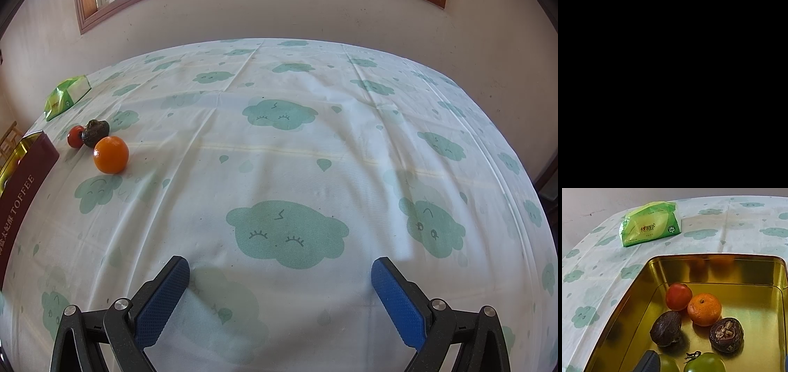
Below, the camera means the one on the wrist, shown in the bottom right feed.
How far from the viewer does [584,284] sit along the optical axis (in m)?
0.37

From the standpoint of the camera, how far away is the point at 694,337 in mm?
209

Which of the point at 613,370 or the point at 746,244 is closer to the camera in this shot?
the point at 613,370

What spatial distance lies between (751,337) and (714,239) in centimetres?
22.9

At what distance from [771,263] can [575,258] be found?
48.0 centimetres

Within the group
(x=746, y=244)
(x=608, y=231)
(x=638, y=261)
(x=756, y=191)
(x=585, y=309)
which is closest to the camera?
(x=585, y=309)

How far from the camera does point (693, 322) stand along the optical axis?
22.5 centimetres

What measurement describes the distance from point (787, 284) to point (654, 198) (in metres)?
0.85

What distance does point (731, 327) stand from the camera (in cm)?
18.1

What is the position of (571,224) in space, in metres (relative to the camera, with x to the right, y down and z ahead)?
(-0.715, -0.375, 1.165)

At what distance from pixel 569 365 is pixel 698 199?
57.2 centimetres

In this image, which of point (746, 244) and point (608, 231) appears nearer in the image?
point (746, 244)

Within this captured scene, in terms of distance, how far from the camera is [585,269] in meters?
0.42

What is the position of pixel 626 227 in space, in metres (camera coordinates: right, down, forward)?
(-0.110, -0.115, 0.417)

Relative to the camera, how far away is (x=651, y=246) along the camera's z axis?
40.6cm

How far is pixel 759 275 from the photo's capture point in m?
0.23

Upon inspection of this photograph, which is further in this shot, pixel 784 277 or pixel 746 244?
pixel 746 244

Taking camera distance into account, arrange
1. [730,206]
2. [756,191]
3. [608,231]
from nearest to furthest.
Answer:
[730,206] < [608,231] < [756,191]

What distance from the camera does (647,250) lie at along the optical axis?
0.39 metres

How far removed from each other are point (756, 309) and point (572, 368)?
250 millimetres

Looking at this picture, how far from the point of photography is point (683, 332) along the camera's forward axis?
8.57 inches

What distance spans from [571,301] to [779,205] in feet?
1.79

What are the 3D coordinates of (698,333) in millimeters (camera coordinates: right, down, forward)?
(25, 59, 212)
